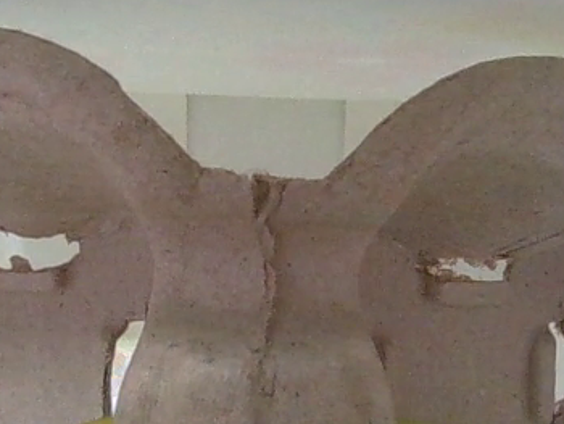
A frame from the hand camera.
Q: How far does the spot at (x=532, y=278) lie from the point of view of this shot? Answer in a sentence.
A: The z-distance from the camera to the spot at (x=532, y=278) is 0.109 m.
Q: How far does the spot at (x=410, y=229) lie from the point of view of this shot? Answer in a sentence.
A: The z-distance from the camera to the spot at (x=410, y=229) is 0.099 m.
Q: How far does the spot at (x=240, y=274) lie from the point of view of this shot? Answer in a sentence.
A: The z-distance from the camera to the spot at (x=240, y=274) is 0.076 m.
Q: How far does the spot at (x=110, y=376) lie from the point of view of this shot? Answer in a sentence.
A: The z-distance from the camera to the spot at (x=110, y=376) is 0.108 m.
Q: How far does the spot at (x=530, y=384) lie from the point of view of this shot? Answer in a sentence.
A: The z-distance from the camera to the spot at (x=530, y=384) is 0.112 m.
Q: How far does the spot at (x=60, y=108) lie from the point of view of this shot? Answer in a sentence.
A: The z-distance from the camera to the spot at (x=60, y=108) is 0.075 m.
